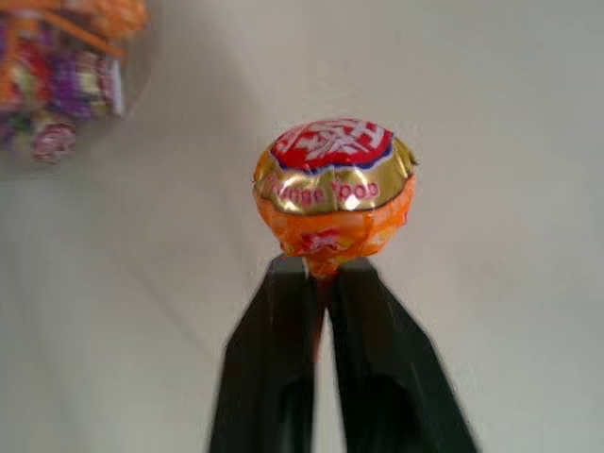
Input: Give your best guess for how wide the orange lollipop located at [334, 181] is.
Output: About 35 mm.
